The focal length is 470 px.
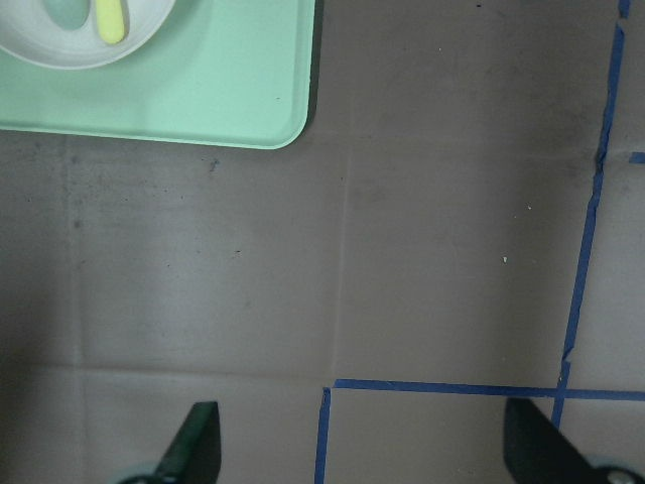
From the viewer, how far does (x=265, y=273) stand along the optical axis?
1.446 ft

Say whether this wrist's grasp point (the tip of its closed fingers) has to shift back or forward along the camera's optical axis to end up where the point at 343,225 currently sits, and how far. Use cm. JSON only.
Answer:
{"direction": "forward", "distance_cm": 27.3}

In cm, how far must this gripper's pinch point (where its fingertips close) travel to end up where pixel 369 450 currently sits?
35.6

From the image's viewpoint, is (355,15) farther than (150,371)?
No

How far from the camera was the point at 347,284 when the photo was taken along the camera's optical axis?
44.5cm

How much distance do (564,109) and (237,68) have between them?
0.292 metres

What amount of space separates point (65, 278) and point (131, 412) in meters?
0.147

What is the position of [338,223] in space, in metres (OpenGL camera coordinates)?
(0.013, 0.019, -0.433)

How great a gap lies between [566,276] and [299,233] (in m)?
0.259

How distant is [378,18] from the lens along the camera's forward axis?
15.74 inches

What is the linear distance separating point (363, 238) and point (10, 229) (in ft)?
1.062

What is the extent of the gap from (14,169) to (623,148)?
1.805 feet

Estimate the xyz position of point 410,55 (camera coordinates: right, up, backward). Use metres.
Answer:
(0.075, 0.163, -0.406)

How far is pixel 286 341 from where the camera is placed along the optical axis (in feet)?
1.491

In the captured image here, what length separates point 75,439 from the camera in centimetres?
46.8

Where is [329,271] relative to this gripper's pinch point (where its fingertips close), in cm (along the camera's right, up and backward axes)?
(-0.7, 3.1, -28.2)

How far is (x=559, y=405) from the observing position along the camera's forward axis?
476mm

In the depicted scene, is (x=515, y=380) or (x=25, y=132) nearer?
(x=25, y=132)

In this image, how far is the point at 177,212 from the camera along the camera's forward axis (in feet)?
1.402

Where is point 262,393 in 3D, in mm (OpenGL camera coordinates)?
(-61, -149, -464)

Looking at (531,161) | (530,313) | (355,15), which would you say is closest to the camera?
(355,15)

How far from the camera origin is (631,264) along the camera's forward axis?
447 mm

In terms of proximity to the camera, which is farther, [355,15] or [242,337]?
[242,337]

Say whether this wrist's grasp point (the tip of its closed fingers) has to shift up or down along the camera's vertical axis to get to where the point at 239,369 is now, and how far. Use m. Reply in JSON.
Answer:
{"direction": "down", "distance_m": 0.066}

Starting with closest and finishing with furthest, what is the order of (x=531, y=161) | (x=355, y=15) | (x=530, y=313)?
(x=355, y=15), (x=531, y=161), (x=530, y=313)

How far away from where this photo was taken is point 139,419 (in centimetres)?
46.6

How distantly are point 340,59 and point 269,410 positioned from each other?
13.37 inches
